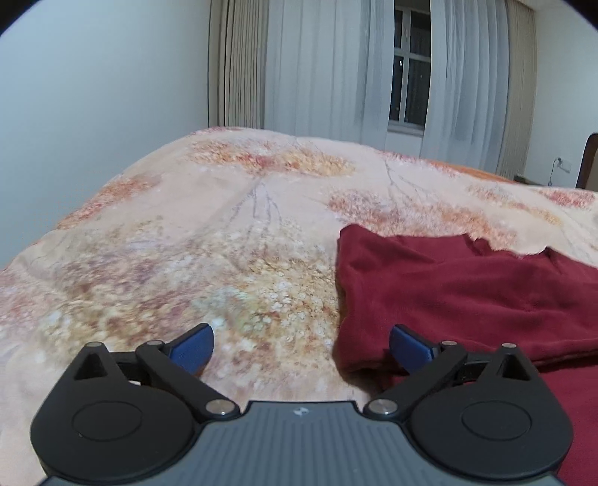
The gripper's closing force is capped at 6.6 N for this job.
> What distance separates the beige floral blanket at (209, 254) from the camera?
0.23 metres
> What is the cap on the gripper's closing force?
6.6 N
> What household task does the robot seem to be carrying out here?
Folding clothes
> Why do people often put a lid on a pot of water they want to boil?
A lid traps the heat so the water boils sooner.
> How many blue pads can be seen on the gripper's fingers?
There are two blue pads on the gripper's fingers.
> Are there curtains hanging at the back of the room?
Yes, there are curtains hanging at the back.
